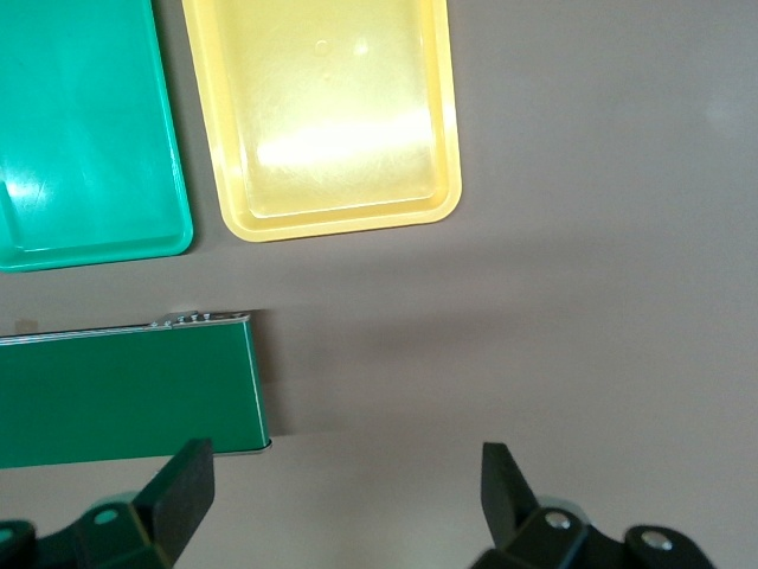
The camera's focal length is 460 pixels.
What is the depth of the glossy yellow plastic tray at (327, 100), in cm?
48.9
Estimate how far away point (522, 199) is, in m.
0.519
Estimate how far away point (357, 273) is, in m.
0.542
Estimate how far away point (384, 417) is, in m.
0.581
